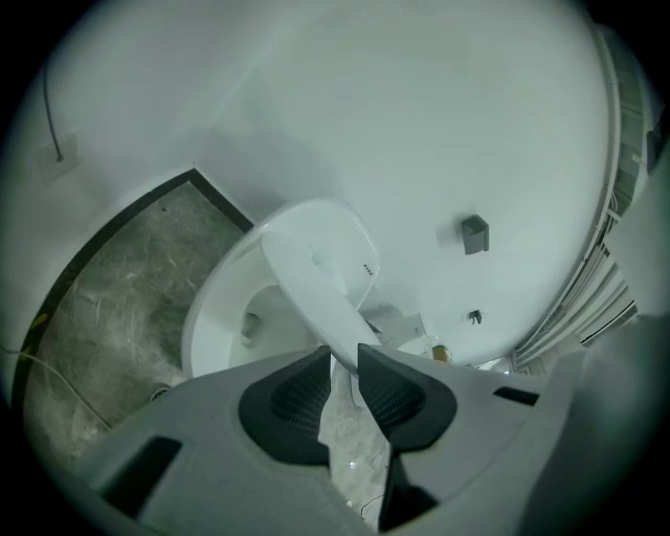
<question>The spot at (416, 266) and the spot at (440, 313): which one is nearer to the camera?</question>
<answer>The spot at (416, 266)</answer>
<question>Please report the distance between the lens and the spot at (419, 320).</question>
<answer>97.1cm</answer>
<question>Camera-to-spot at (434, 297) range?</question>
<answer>112.4cm</answer>
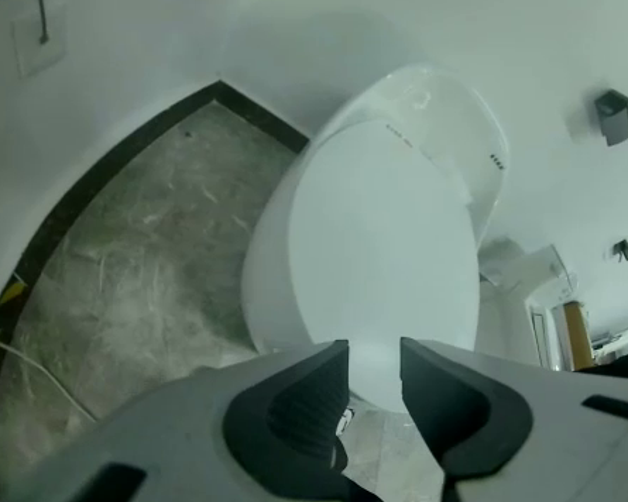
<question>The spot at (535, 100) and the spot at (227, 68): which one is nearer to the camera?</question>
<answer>The spot at (535, 100)</answer>
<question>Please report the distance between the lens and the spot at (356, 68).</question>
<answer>52.2cm</answer>
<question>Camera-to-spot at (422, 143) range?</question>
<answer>38.5cm</answer>
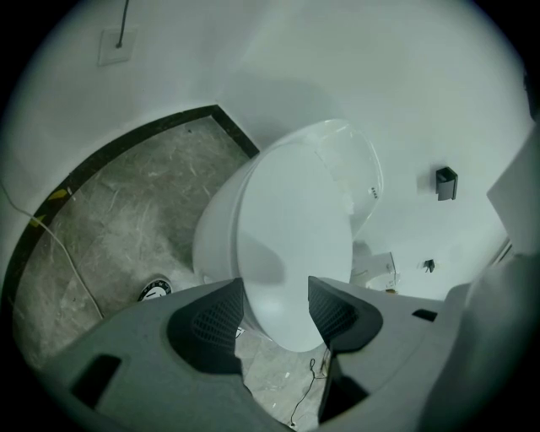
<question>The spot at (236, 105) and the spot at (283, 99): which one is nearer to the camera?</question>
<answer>The spot at (283, 99)</answer>
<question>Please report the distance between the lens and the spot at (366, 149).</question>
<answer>34.3cm</answer>
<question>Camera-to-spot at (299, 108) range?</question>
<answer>51.3cm</answer>
